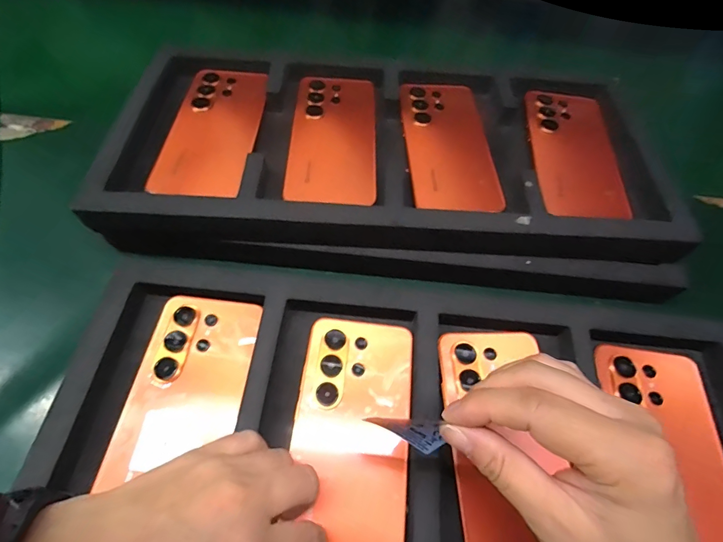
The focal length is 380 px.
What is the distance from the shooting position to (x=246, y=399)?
0.256 m

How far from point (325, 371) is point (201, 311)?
0.351 feet

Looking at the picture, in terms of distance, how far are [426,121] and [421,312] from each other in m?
0.192

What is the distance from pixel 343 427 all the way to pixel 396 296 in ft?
0.339

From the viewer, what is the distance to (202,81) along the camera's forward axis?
0.382 meters

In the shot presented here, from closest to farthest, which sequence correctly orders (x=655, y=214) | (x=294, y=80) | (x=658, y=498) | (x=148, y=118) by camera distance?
(x=658, y=498)
(x=655, y=214)
(x=148, y=118)
(x=294, y=80)

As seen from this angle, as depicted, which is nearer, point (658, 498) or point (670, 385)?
point (658, 498)

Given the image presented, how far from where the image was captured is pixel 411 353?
288 mm

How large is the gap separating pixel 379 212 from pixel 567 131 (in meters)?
0.223

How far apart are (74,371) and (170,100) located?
26.1 centimetres

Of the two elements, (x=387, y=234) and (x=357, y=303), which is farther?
(x=387, y=234)

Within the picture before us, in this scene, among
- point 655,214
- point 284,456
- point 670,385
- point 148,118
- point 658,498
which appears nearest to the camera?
point 658,498

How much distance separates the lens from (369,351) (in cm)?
28.8

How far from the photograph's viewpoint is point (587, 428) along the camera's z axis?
0.139m

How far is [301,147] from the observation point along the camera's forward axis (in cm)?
34.7

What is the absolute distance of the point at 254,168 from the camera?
313 millimetres

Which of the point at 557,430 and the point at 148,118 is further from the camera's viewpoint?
the point at 148,118

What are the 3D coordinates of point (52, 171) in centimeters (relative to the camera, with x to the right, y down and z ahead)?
(-32.6, -10.5, 40.5)

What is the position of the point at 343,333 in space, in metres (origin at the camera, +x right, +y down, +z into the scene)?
(-0.014, 0.048, 0.293)

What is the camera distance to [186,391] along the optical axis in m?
0.269

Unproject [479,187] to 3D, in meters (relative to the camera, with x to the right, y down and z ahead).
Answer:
(0.102, -0.072, 0.333)

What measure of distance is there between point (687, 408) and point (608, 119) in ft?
0.902

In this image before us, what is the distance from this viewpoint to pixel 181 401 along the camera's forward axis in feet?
0.867
